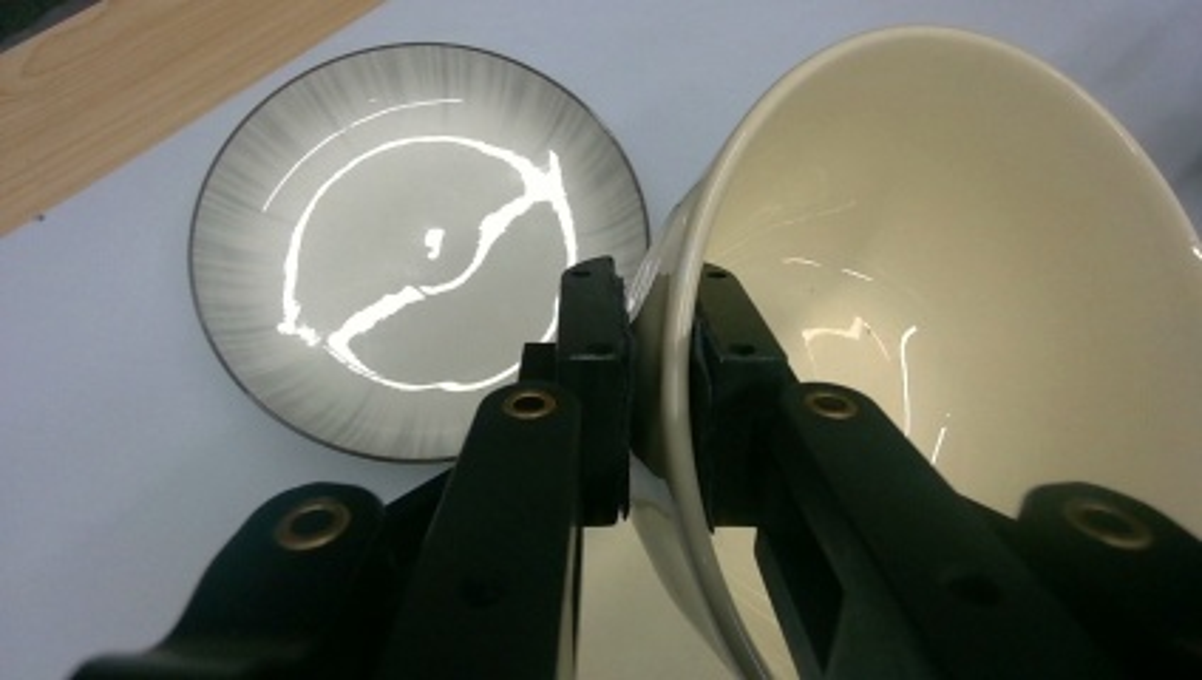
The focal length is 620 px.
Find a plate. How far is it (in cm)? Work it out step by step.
Pixel: (418, 182)
Endpoints: (248, 392), (551, 79)
Size in the image = sqrt((551 - 248)^2 + (392 - 79)^2) = 436 px
Physical size ≈ 17.9 cm
Distance from the camera = focal length * physical size / size in the image = 620 * 17.9 / 436 = 25.5 cm
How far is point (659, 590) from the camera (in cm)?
25.3
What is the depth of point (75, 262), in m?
0.260
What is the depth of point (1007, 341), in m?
0.163
